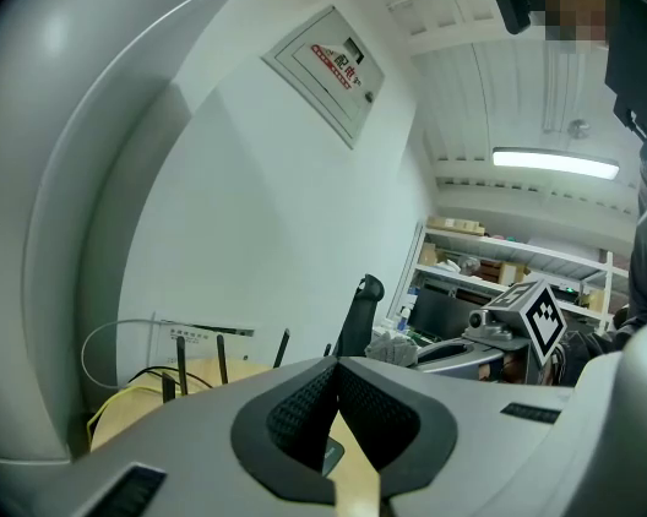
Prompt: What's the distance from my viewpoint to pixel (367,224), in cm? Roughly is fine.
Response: 94 centimeters

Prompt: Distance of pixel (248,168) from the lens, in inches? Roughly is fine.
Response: 20 inches

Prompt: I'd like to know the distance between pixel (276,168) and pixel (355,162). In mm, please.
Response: 409 millimeters

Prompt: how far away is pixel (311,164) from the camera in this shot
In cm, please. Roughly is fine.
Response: 64 centimeters

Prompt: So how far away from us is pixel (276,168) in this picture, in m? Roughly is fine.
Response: 0.55 meters

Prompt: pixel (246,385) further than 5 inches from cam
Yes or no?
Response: no

